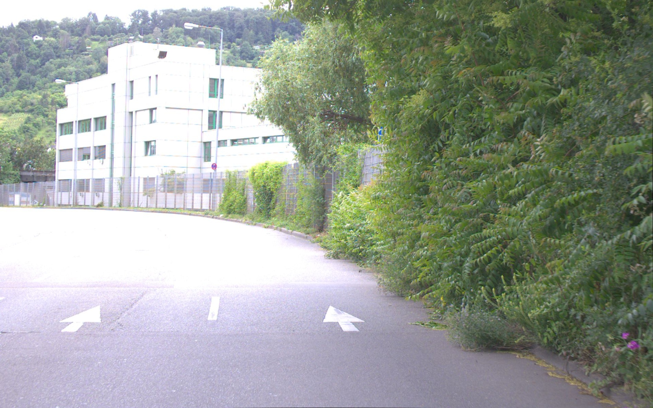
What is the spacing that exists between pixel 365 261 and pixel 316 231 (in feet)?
55.9

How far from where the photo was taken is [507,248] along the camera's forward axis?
10.9 m

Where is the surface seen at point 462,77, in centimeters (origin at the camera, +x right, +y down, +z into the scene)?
(148, -131, 1249)

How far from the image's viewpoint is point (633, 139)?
321 inches

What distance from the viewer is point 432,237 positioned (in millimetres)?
13537

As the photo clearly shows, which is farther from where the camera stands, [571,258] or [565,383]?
[565,383]

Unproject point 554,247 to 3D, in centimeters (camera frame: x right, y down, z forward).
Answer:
(191, 39, 964)

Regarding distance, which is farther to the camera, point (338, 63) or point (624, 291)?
point (338, 63)

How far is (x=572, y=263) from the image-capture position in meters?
8.65

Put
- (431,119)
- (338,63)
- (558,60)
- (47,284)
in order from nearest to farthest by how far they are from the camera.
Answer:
(558,60) < (431,119) < (47,284) < (338,63)

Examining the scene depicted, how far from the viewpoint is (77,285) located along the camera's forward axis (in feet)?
64.2

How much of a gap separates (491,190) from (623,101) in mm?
2935

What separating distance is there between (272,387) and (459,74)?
4.76 meters

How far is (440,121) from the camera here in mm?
14036

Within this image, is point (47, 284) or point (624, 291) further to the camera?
point (47, 284)

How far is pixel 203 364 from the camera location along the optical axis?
1043 cm

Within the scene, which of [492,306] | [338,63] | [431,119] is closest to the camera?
[492,306]

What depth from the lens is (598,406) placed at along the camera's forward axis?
854cm

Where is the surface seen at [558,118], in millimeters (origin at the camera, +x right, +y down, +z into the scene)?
(2129, -738, 10589)

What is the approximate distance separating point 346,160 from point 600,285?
90.8 ft

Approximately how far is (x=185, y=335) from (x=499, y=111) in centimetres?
435

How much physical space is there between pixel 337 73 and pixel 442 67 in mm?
24044

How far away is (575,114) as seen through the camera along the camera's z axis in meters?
11.0
